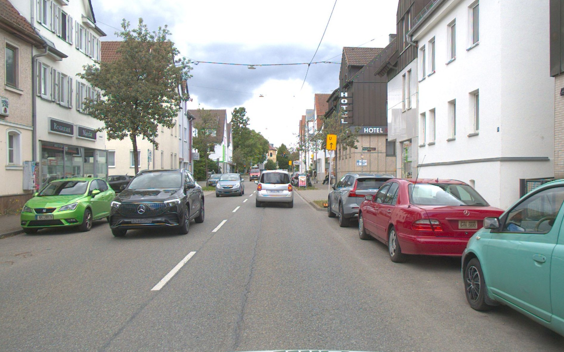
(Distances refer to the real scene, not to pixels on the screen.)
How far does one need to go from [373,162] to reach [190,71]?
791 inches

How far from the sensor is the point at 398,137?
2501cm

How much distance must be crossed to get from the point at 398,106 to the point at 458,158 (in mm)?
8384

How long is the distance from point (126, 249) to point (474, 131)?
1164 cm

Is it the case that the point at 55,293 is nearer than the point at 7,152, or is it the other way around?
the point at 55,293

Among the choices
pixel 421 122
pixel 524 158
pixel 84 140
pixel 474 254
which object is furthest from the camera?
pixel 84 140

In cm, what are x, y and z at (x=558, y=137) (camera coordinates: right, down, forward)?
(632, -84, 1097)

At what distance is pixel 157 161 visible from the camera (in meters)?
38.3

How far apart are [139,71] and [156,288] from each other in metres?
16.5

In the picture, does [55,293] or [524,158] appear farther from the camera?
[524,158]

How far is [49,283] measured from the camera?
23.0ft

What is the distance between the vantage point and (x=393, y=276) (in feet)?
23.4

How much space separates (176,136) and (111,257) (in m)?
37.8

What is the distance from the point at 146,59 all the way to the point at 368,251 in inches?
614

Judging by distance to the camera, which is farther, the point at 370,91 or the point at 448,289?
the point at 370,91

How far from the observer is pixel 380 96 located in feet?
127

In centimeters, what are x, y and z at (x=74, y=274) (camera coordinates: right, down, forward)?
(-330, 149, 769)

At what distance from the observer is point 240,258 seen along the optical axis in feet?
28.5

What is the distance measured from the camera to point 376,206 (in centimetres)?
1000

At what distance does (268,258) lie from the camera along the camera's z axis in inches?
339

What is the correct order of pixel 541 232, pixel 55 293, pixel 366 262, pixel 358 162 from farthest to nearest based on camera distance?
pixel 358 162
pixel 366 262
pixel 55 293
pixel 541 232

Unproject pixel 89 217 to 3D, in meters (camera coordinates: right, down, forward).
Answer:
(-5.33, 1.10, 13.41)

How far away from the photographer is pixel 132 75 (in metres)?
21.3
